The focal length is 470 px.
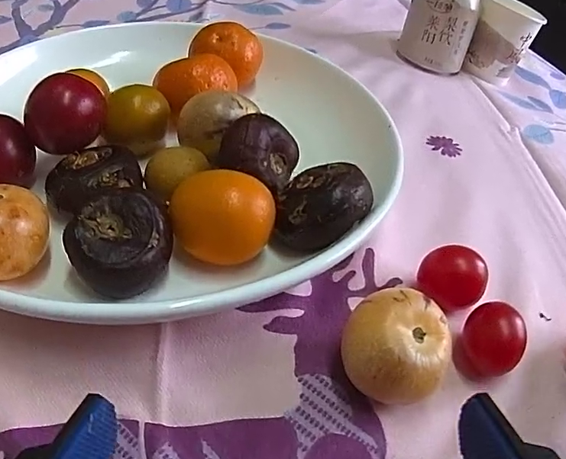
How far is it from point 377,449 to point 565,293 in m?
0.15

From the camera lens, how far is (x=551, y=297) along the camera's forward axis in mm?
218

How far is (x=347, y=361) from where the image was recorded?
6.06 inches

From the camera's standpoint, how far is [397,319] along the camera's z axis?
15.3 cm

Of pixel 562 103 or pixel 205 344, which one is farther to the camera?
pixel 562 103

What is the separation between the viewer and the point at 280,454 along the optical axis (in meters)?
0.14

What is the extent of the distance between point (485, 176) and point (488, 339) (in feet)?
0.50

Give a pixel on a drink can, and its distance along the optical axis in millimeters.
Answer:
[438, 21], 377 millimeters

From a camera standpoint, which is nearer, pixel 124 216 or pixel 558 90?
pixel 124 216

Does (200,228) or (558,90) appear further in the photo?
(558,90)

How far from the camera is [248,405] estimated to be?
153 mm

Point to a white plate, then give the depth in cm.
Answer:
(355,108), 26.2 cm

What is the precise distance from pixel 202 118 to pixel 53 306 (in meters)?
0.11

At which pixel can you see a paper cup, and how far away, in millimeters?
(504, 33), 380 millimeters

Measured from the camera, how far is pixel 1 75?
0.804 ft

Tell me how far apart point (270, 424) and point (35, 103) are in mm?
164

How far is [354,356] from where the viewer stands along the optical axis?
15.1cm

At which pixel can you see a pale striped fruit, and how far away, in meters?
(394, 345), 0.146 meters

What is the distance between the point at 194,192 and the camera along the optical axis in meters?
0.17

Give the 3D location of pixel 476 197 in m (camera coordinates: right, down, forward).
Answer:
(0.117, -0.021, 0.268)

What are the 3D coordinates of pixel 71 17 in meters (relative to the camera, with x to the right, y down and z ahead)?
(-0.201, -0.209, 0.387)
